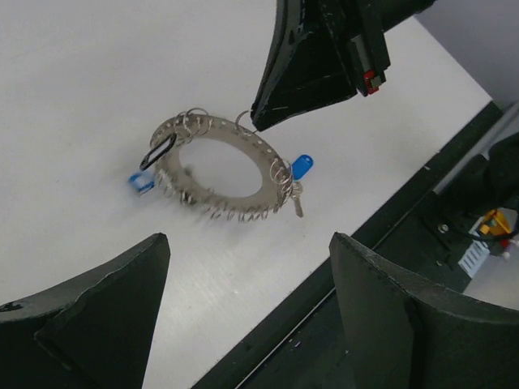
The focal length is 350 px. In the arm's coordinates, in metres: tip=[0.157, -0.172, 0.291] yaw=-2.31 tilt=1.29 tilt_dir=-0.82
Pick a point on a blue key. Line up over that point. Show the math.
Blue key: at (141, 183)
Going straight down, the gripper lands at: (186, 308)
Offset right in the picture: about -0.066 m
Offset up in the picture: about 0.141 m
Picture right, in the arm's axes = (cos(yaw), sin(yaw)) = (cos(-2.31), sin(-2.31)) = (-0.674, -0.739)
Picture up, in the arm's axes = (-sin(yaw), cos(yaw)) = (0.739, -0.674)
Move = offset right * picture right + offset up * picture up = -0.066 * (-0.674, -0.739) + 0.141 * (0.739, -0.674) = (0.149, -0.046) m
New position = tip + move = (0.157, -0.172) + (0.149, -0.046) = (0.306, -0.218) m
Length of the move = sqrt(0.149^2 + (-0.046)^2) = 0.156 m
Lined up already (within 0.02 m)? 0.156 >= 0.02, so no
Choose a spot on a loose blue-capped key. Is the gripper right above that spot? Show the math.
Loose blue-capped key: at (302, 165)
Going straight down, the gripper lands at: (186, 308)
Offset right in the picture: about 0.143 m
Offset up in the picture: about 0.192 m
Picture right, in the arm's axes = (cos(yaw), sin(yaw)) = (cos(-2.31), sin(-2.31)) = (-0.674, -0.739)
Picture up, in the arm's axes = (-sin(yaw), cos(yaw)) = (0.739, -0.674)
Move = offset right * picture right + offset up * picture up = 0.143 * (-0.674, -0.739) + 0.192 * (0.739, -0.674) = (0.046, -0.235) m
New position = tip + move = (0.157, -0.172) + (0.046, -0.235) = (0.203, -0.407) m
Length of the move = sqrt(0.046^2 + (-0.235)^2) = 0.239 m
Lined up (within 0.02 m)? 0.239 >= 0.02, so no
